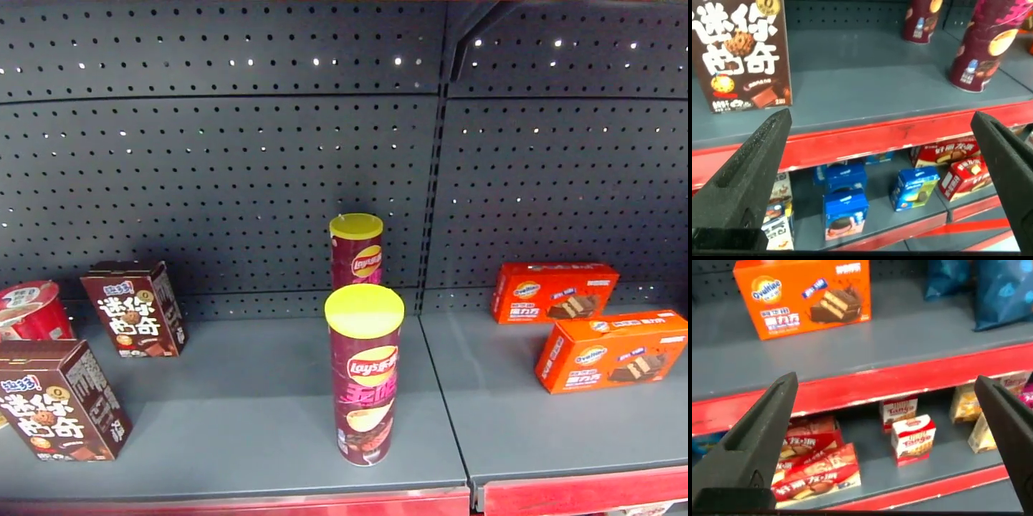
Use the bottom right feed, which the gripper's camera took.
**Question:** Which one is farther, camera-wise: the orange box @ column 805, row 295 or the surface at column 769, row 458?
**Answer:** The orange box @ column 805, row 295

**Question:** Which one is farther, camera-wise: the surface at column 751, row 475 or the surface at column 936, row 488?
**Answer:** The surface at column 936, row 488

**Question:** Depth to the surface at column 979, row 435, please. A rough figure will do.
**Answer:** 60 centimetres

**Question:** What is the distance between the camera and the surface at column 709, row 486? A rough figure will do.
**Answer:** 6 centimetres

